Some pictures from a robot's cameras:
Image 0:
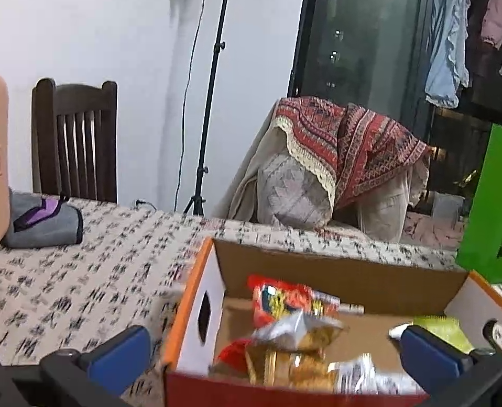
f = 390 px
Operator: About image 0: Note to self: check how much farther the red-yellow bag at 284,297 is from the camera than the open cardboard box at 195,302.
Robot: Around 0.094 m
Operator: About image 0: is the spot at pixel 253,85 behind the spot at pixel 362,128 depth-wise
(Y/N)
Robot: Y
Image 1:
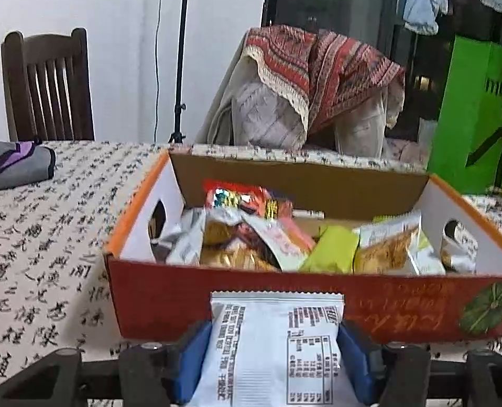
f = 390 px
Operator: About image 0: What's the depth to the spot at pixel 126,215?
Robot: Around 0.663 m
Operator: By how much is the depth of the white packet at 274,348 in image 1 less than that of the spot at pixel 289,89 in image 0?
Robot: 1.778 m
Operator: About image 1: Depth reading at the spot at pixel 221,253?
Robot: Around 0.311 m
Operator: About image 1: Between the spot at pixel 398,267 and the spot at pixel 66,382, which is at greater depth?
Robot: The spot at pixel 398,267
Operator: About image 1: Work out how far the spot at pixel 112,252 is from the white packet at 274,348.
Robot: Around 0.150 m
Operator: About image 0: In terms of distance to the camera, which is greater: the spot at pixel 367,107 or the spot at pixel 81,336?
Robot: The spot at pixel 367,107
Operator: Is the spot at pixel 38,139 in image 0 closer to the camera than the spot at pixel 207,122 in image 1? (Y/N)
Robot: Y
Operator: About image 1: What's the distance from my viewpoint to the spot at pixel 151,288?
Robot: Around 0.245 m
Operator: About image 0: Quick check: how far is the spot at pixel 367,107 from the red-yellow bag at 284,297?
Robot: Around 1.865 m
